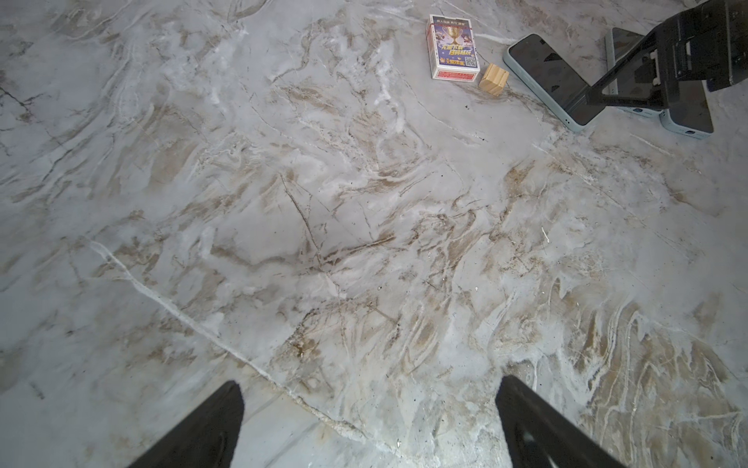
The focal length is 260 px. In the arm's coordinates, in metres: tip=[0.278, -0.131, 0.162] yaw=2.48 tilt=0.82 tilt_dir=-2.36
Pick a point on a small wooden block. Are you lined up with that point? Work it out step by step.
Small wooden block: at (492, 83)
Spot straight below the gripper: (344, 368)
Error right in the picture: about 0.187 m
Error up in the picture: about 0.323 m
Picture right, in the arm's axes = (cos(yaw), sin(yaw)) = (cos(2.48), sin(2.48)) = (-0.789, 0.614)
Picture up, in the arm's axes = (-sin(yaw), cos(yaw)) = (-0.614, -0.789)
Move = error right * picture right + error up * picture up = 0.187 * (-0.789, 0.614) + 0.323 * (-0.614, -0.789) = (-0.346, -0.140) m
Goal = tip + move = (0.278, -0.131) + (-0.346, -0.140) = (-0.068, -0.271) m
Distance to move = sqrt((-0.346)^2 + (-0.140)^2) = 0.373 m
Lined up (within 0.02 m)? 0.373 >= 0.02, so no
